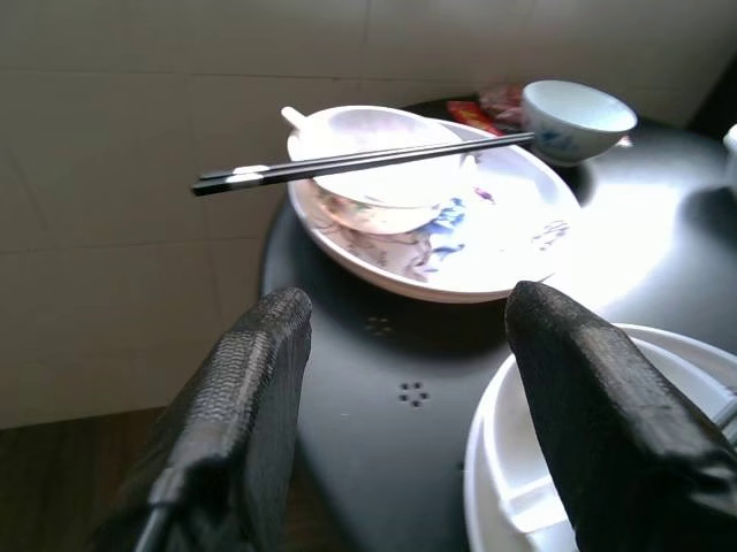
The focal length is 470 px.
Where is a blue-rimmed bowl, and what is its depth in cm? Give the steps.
Position in the image: (576, 115)
Edges: (523, 123), (636, 123)
Size in pixels = 636 - 523 = 113 px
Actual size ≈ 9.8 cm
Distance = focal length × actual size / size in pixels = 470 × 9.8 / 113 = 40.8 cm
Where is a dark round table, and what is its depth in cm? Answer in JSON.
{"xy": [380, 381], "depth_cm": 25.8}
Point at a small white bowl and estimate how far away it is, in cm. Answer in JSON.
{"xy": [392, 188], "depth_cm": 31.5}
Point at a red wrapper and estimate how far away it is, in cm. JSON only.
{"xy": [471, 114], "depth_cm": 48.9}
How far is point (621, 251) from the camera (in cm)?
37.1
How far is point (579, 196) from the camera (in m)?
0.419
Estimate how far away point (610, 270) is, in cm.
35.1
